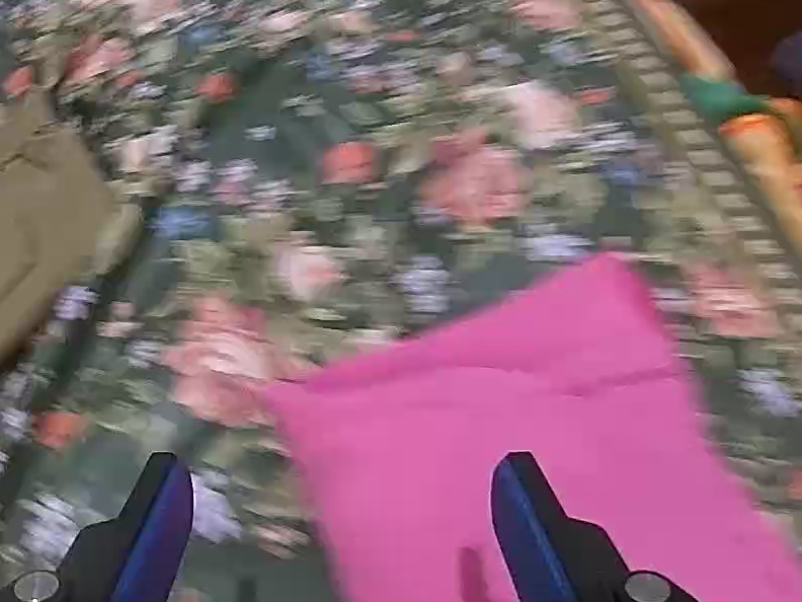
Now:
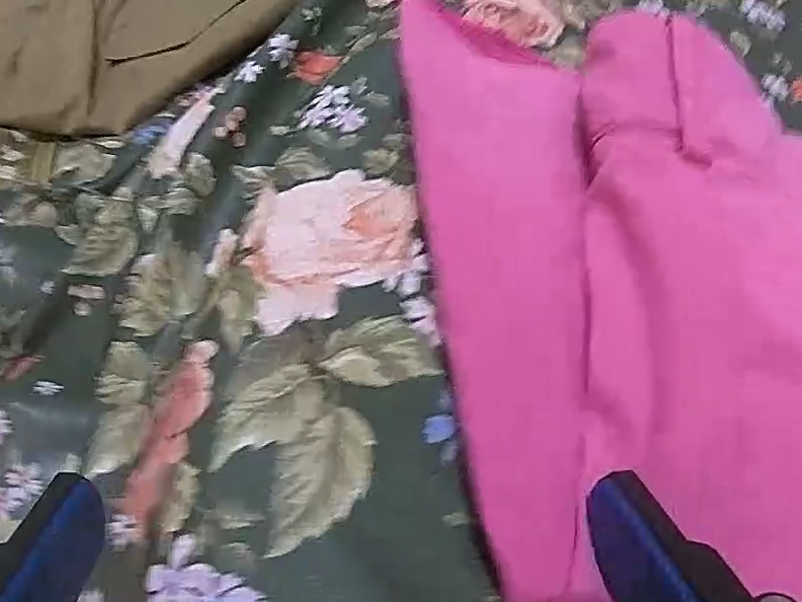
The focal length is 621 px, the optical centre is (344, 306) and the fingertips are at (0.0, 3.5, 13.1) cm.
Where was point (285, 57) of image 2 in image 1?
[34, 405]
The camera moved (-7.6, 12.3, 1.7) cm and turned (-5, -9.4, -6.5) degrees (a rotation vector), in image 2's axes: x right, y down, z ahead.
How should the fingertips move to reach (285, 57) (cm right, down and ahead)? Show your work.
Same point in image 1: (34, 405)
Lens distortion: too large to triangulate
Estimated depth ~ 24.6 cm
Right of the camera ~ -2.5 cm
Down from the camera ~ -10.5 cm
From the fingertips = (right, down, depth) - fingertips = (-2.5, -10.5, 24.6) - (0.0, 3.5, 13.1) = (-2.5, -14.0, 11.5) cm
Between the fingers? no
